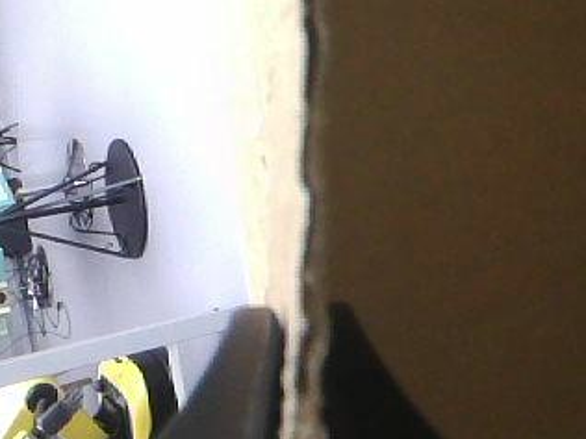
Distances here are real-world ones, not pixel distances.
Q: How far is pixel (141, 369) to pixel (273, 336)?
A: 12.3 feet
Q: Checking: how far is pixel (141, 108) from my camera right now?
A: Approximately 10.4 feet.
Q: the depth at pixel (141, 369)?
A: About 12.3 feet from the camera.
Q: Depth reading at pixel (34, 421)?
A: Somewhere near 11.0 feet.
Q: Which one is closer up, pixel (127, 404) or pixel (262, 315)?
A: pixel (262, 315)
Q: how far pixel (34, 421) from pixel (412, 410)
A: Just about 11.4 feet.
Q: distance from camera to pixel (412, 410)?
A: 0.3 feet.
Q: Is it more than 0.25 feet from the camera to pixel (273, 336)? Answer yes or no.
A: Yes.
